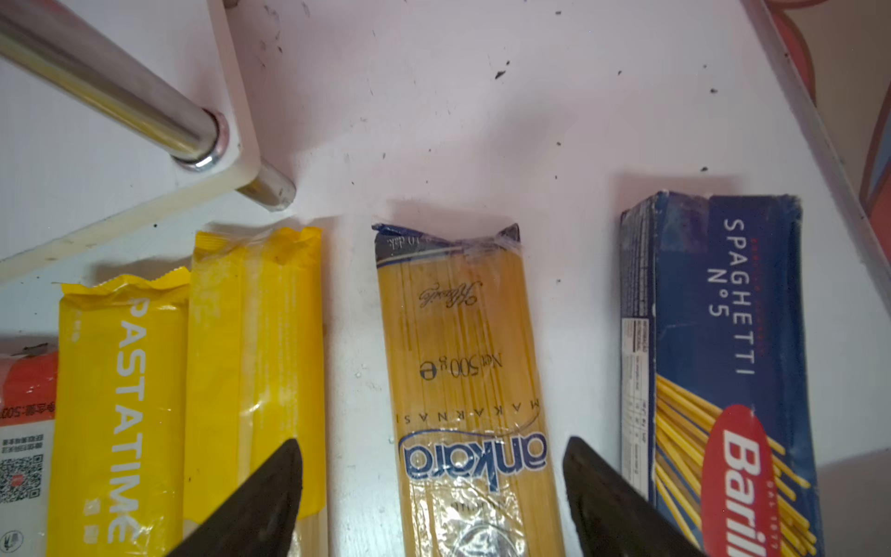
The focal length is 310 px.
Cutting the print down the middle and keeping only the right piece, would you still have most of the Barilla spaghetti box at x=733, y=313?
yes
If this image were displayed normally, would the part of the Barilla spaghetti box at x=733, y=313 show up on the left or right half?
right
